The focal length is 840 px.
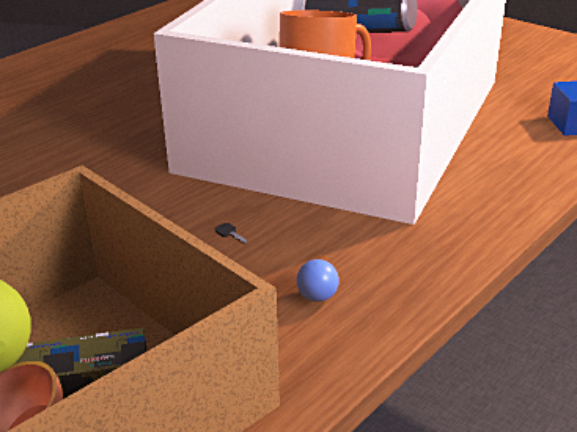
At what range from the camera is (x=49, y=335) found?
29.44 inches

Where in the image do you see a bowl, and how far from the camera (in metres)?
(7, 402), 0.618 metres

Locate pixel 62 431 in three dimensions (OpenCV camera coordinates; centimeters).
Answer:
(-14.0, 13.3, 51.3)

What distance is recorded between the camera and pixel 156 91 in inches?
47.10

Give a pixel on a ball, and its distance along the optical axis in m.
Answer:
(316, 280), 0.763 m

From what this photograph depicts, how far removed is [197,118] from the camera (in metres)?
0.94

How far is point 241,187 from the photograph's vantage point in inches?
38.07

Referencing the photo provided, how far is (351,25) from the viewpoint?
3.036 ft

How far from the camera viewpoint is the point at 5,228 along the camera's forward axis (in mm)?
727

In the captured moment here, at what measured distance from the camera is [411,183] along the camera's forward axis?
0.87m

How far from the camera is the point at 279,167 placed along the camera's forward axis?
93.1 centimetres

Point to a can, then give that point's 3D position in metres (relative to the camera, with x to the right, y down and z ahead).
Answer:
(370, 7), at (0.098, -0.249, 1.020)

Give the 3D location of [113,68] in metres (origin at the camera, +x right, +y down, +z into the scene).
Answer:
(-0.261, -0.220, 1.271)
